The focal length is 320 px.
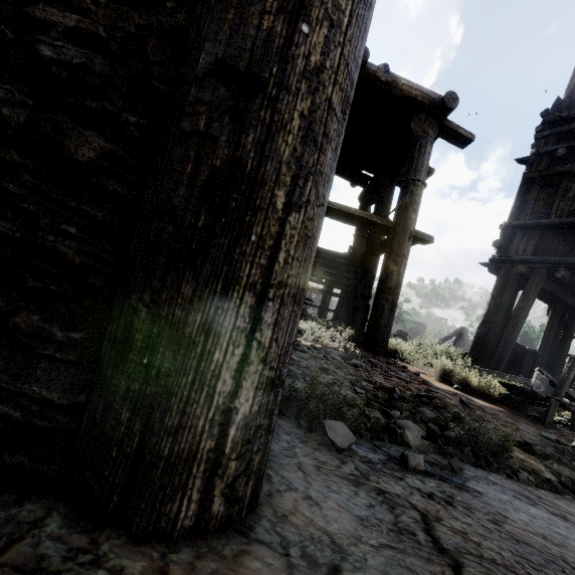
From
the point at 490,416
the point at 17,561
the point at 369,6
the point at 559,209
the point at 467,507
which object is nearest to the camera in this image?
the point at 17,561

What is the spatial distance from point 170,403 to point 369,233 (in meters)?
8.41

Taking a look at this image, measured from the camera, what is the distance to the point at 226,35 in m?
0.83

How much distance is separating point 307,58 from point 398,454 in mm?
1997

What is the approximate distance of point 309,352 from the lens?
133 inches

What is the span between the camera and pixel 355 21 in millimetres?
948

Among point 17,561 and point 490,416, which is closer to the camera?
point 17,561

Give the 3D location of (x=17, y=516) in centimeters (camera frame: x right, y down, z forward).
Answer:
(-60, 51, 68)

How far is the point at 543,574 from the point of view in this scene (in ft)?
3.26

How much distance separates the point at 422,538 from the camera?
102 cm

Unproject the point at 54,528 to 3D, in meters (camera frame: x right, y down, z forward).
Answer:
(-0.50, 0.52, 0.66)

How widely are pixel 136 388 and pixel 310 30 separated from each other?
0.98 meters

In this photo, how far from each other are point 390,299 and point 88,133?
576 cm

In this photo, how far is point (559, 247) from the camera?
736 centimetres

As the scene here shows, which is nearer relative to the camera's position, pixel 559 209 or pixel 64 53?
pixel 64 53

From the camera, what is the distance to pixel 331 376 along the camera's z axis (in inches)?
110

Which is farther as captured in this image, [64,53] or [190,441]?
[64,53]

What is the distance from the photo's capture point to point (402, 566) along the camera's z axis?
33.1 inches

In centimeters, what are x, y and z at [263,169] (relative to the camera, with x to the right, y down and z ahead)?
(-6, -28, 78)

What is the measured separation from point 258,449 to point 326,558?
0.97ft

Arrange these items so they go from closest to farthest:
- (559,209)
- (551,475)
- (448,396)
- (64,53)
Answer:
(64,53)
(551,475)
(448,396)
(559,209)

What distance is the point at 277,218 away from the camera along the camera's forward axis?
0.81 meters

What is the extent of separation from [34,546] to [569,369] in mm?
4366
